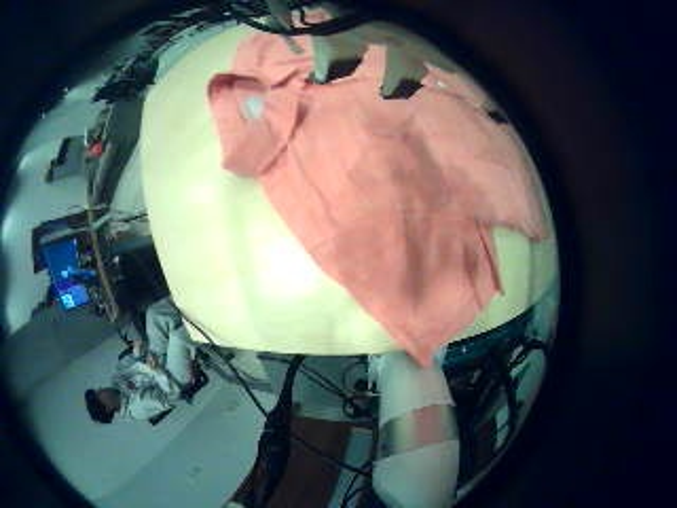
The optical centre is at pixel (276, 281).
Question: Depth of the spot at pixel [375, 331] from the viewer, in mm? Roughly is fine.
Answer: 164 millimetres

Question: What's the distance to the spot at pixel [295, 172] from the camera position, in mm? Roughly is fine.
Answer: 138 millimetres

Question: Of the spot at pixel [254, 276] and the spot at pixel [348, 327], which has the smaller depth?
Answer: The spot at pixel [348, 327]

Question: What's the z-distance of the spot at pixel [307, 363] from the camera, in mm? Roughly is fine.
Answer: 427 millimetres

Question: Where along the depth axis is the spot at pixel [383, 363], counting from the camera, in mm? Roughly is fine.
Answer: 189 millimetres

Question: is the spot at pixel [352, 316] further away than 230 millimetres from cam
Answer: No

